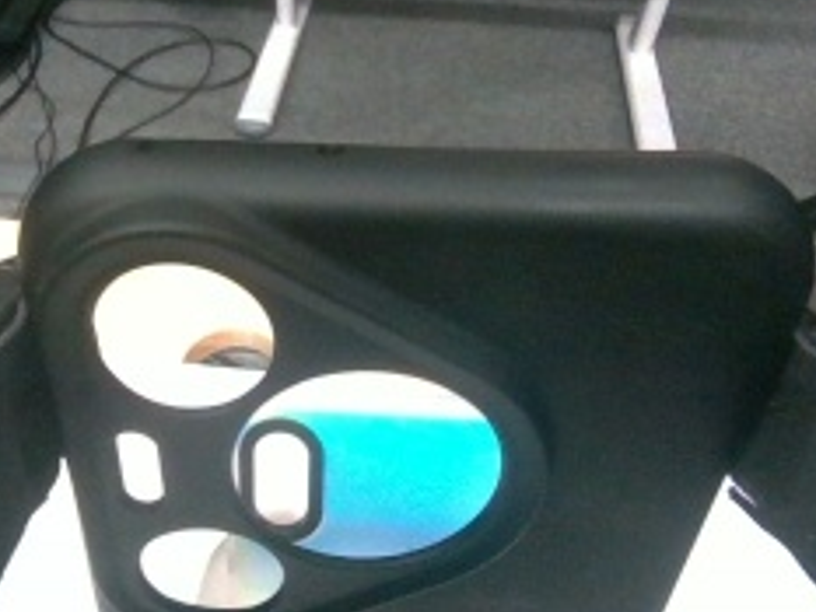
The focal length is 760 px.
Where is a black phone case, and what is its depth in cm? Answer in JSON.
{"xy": [579, 281], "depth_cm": 7.2}
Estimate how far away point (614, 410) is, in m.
0.08
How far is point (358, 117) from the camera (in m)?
1.50
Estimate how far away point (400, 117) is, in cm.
150.1
